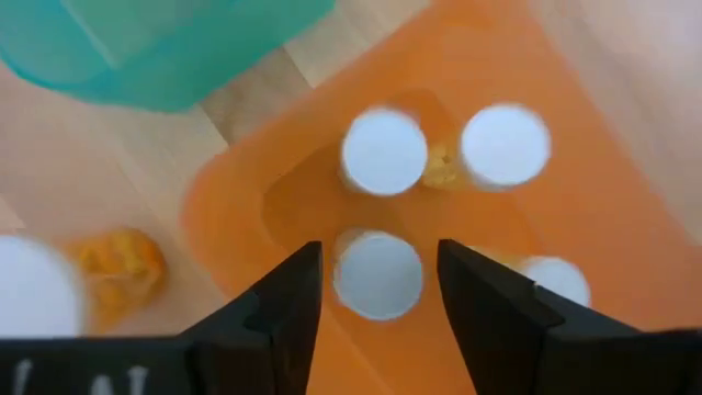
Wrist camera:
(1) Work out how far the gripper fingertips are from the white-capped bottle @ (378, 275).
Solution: 0.7 centimetres
